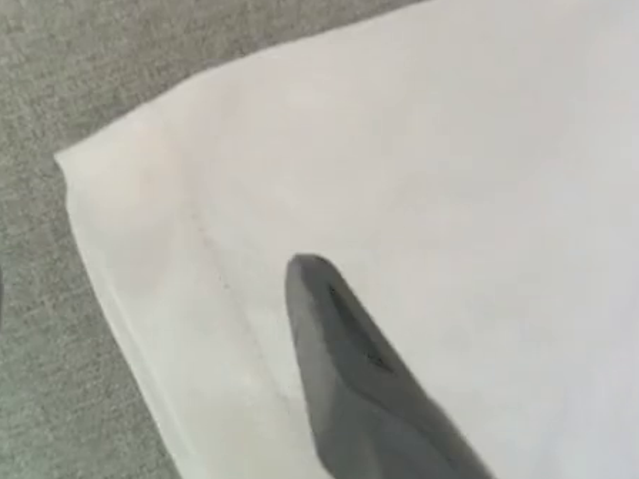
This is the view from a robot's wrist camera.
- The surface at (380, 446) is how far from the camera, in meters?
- 0.078 meters
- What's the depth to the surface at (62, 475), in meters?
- 0.117 meters
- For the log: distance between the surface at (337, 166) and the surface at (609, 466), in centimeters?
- 7.4 centimeters
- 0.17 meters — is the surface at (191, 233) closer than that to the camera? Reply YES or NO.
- YES
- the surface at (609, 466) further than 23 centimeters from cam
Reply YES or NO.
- NO
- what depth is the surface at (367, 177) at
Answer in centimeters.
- 12.8 centimeters
